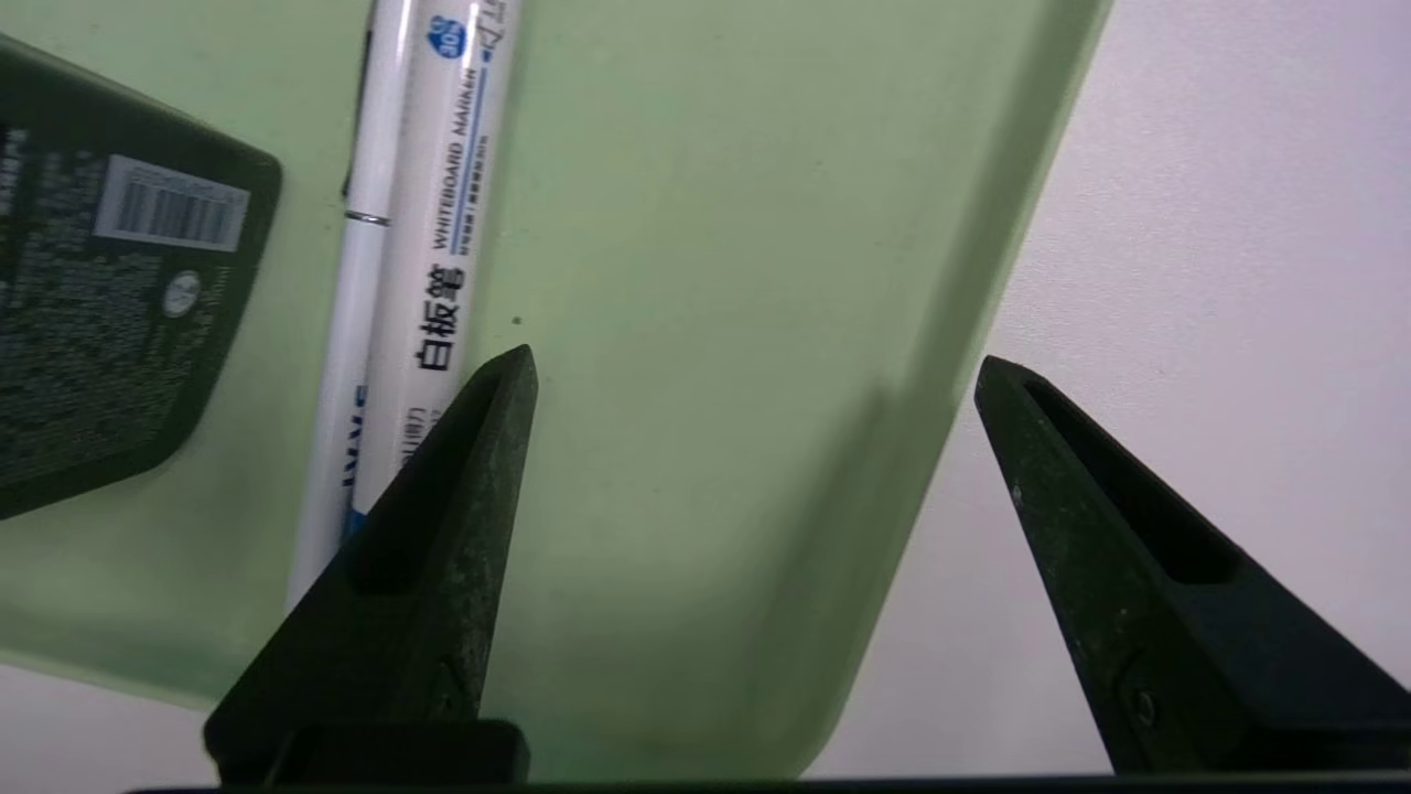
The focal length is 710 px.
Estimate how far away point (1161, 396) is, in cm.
15.3
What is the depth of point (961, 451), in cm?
15.2
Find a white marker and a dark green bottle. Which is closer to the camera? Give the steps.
White marker: pixel (442, 221), depth ≈ 12.7 cm
Dark green bottle: pixel (109, 287), depth ≈ 9.7 cm
Comparison: 9.7 < 12.7
Answer: dark green bottle
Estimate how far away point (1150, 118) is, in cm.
14.5
